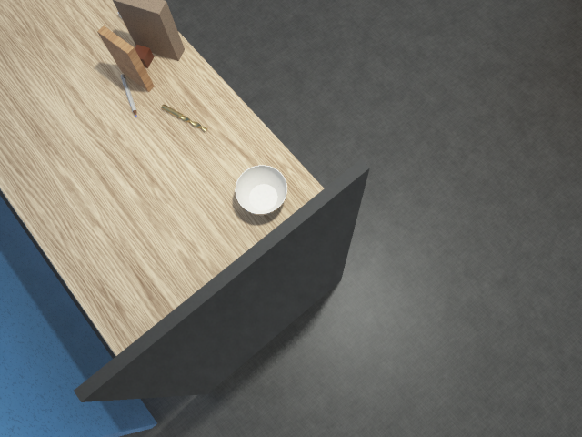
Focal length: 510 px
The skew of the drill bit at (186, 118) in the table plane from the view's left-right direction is 31°.
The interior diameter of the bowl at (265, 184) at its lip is 0.099 m.
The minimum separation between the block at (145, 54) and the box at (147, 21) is 0.008 m.
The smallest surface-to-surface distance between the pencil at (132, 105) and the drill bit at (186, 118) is 0.054 m.
